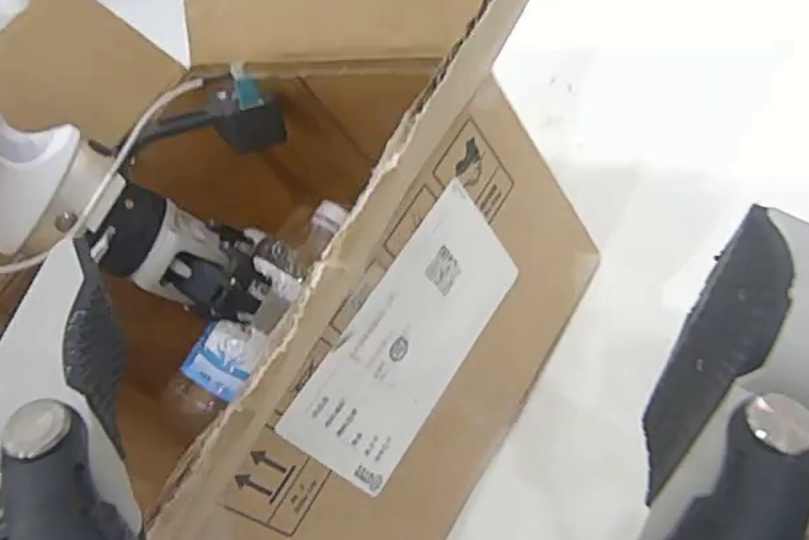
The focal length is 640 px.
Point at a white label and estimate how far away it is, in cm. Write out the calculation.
Position in the image: (363, 404)
Endpoints: (325, 463), (488, 227)
Apparent span = sqrt((488 - 325)**2 + (463 - 227)**2) = 287 px
Physical span ~ 12.4 cm
Distance from the camera = focal length * physical span / apparent span = 640 * 12.4 / 287 = 27.7 cm
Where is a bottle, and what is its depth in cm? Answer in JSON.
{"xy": [227, 356], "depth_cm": 38.1}
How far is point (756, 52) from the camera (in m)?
0.41
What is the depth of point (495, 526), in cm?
32.1
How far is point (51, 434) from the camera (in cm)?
8.0
